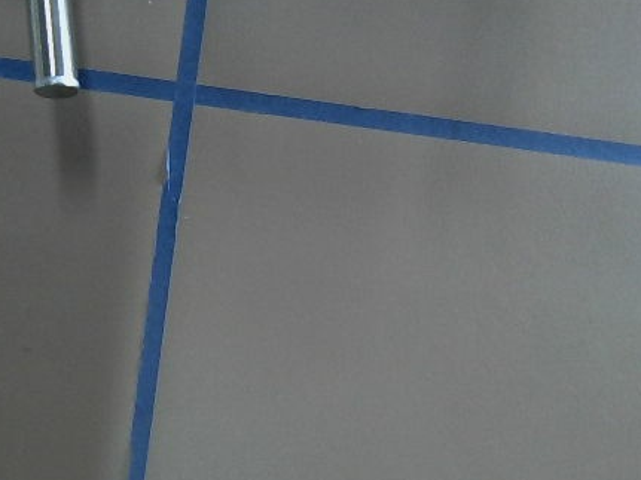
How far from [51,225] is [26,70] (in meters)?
0.077

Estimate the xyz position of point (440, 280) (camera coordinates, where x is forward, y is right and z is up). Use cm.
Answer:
(35.6, 6.1, -2.1)

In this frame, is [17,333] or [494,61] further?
[494,61]

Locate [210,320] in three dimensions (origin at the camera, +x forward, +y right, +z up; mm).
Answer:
(344, -56, -41)

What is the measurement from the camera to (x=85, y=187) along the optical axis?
33.7 cm

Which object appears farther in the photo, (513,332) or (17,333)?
(513,332)

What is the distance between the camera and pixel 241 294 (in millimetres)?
345

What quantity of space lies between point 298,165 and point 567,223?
14.1 centimetres

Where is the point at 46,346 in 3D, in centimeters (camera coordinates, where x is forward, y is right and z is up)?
(33.6, -13.8, -5.4)

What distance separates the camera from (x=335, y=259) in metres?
0.350

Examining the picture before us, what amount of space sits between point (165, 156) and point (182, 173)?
1.1 centimetres

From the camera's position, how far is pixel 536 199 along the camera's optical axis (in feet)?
1.180

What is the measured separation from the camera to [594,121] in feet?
1.188

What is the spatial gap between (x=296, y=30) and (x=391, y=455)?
0.221 metres

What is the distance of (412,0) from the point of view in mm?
352

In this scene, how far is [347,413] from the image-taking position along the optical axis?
0.352 meters

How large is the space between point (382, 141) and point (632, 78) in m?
0.131

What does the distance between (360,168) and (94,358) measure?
16.5cm

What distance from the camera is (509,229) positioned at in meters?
0.359

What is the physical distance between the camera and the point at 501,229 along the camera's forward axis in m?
0.358
